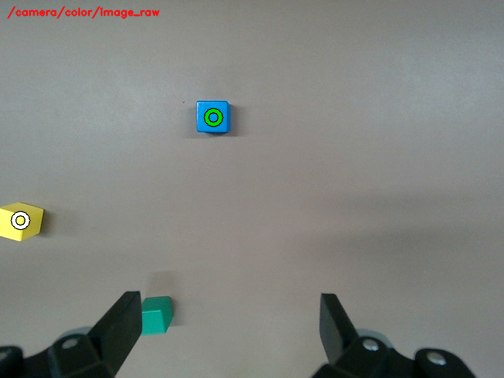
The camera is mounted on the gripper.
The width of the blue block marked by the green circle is 0.05 m.
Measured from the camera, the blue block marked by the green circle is 0.48 m away.
